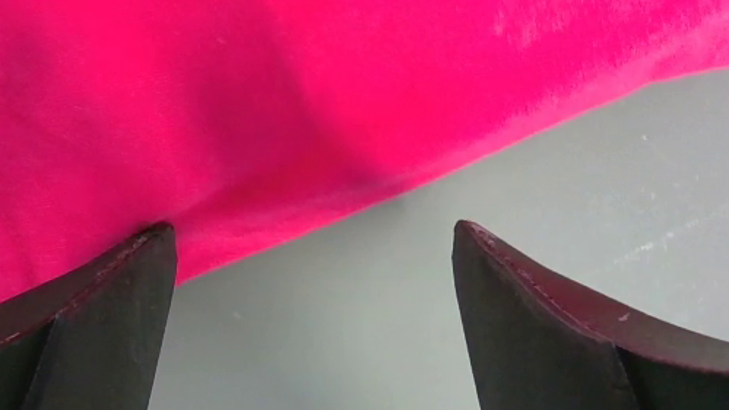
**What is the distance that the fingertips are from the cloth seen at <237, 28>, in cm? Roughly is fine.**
6 centimetres.

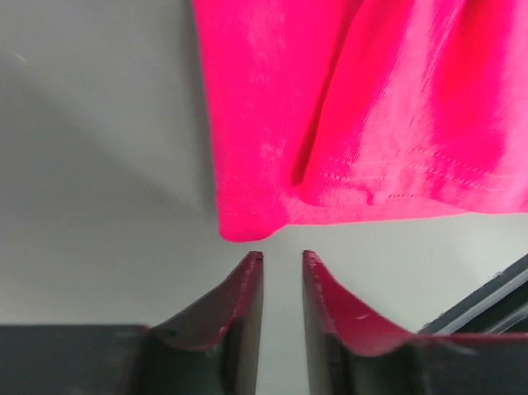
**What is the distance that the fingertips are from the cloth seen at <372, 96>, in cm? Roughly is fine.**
7 centimetres.

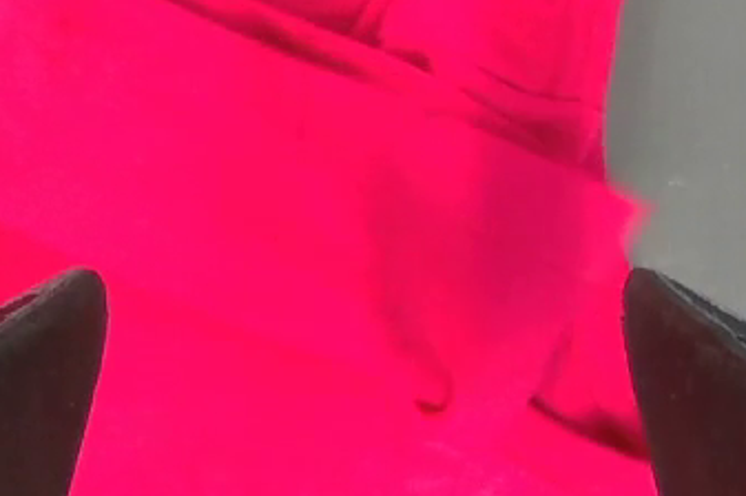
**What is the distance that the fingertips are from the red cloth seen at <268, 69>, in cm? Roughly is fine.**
8 centimetres.

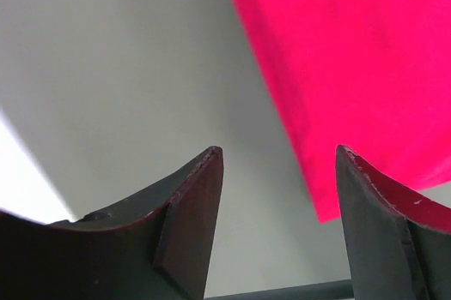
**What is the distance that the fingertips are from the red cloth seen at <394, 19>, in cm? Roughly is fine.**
8 centimetres.

